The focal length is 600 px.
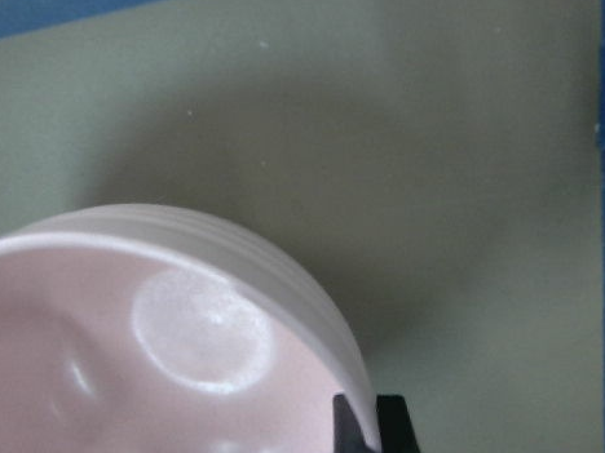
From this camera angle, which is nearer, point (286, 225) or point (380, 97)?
point (380, 97)

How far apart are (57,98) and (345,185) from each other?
0.081m

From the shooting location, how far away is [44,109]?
0.165m

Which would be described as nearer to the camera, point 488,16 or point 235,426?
point 488,16

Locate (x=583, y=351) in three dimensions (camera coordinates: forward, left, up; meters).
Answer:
(0.176, -0.083, -0.037)

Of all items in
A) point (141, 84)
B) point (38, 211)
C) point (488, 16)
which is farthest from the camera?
point (38, 211)

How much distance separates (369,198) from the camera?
16.3cm

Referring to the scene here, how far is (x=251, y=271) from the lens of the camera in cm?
12.9

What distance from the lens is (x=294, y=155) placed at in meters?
0.160

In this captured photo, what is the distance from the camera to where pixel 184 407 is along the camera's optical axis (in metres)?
0.189

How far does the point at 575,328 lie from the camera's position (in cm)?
17.2

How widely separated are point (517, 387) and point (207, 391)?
0.317ft

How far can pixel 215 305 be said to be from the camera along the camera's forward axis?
0.175 m

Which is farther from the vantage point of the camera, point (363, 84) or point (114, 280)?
point (114, 280)

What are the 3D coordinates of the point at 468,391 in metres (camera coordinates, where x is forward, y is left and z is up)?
(0.189, -0.053, -0.052)

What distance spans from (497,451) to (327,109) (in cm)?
12.9

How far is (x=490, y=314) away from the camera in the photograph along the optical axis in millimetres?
175

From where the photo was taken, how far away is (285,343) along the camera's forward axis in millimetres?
175

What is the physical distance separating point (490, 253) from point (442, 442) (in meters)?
0.074

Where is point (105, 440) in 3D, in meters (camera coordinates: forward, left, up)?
(0.183, 0.059, -0.064)

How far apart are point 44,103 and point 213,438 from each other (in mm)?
110

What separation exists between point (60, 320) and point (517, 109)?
0.135 metres

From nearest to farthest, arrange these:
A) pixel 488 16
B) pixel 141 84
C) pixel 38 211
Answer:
pixel 488 16
pixel 141 84
pixel 38 211
